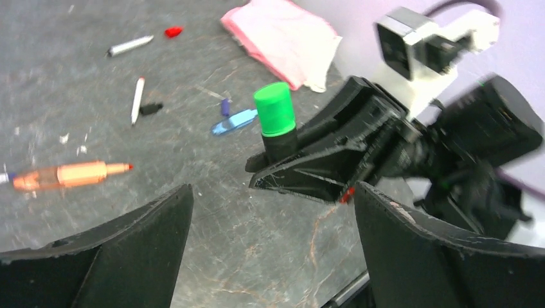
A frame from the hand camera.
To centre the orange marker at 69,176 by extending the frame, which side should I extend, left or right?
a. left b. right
a.

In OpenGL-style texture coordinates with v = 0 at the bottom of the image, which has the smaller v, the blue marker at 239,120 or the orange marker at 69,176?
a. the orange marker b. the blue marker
a.

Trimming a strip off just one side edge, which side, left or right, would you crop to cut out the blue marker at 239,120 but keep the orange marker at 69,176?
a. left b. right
b.

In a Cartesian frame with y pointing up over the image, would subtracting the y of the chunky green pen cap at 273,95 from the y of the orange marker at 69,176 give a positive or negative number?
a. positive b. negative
b.

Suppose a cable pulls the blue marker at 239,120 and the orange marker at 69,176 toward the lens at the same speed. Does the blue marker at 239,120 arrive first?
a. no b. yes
a.

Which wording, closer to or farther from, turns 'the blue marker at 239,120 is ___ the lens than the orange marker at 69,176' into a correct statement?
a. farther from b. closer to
a.

